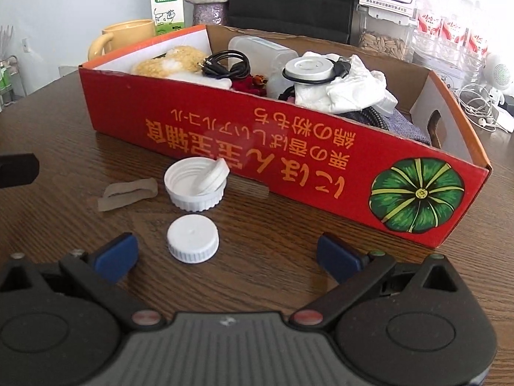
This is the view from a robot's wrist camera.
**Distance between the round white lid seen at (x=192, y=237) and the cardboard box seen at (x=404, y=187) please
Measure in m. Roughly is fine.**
Approximately 0.12 m

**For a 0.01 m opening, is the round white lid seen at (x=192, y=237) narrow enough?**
No

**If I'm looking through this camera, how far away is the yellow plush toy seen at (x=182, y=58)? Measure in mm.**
Approximately 262 mm

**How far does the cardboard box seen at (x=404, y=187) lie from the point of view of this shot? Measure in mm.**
Approximately 134 mm

